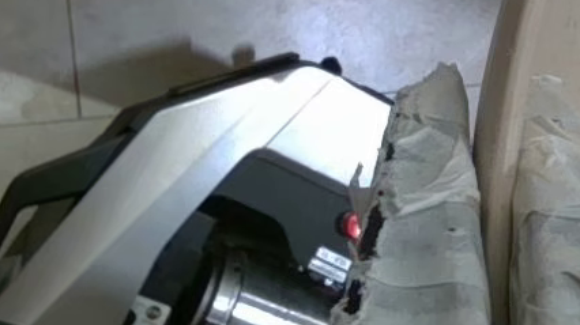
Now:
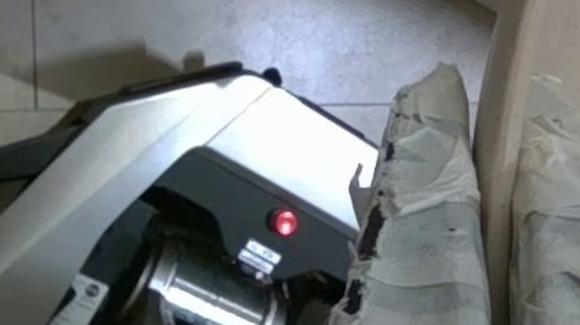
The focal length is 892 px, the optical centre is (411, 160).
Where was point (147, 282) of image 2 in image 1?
[211, 299]
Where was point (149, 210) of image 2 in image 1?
[208, 221]
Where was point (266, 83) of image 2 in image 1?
[326, 74]
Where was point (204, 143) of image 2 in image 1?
[264, 145]
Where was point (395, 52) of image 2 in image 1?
[458, 30]
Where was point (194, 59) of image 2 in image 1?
[243, 53]
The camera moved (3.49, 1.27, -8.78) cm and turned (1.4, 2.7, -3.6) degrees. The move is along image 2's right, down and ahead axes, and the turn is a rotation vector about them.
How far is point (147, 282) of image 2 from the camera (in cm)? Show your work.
Same point in image 1: (211, 299)
Lens distortion: small
Corrected for the turn = (211, 299) rotated by (-1.4, -2.7, 3.6) degrees = (156, 309)
Shift in y = 309 - 282 = 27 px
Pixels from centre = 309 - 160 = 149 px
Depth = (focal length * move down - pixels from centre * move ahead) / shift = (892 * 1.27 - 149 * (-8.78)) / 27 = (1132.84 - (-1308.22)) / 27 = 2441.06 / 27 = 90.4 cm
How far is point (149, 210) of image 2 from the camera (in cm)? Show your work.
Same point in image 1: (208, 221)
Lens distortion: small
Corrected for the turn = (208, 221) rotated by (-1.4, -2.7, 3.6) degrees = (159, 229)
Shift in y = 229 - 210 = 19 px
Pixels from centre = 229 - 160 = 69 px
Depth = (focal length * move down - pixels from centre * move ahead) / shift = (892 * 1.27 - 69 * (-8.78)) / 19 = (1132.84 - (-605.82)) / 19 = 1738.66 / 19 = 91.5 cm
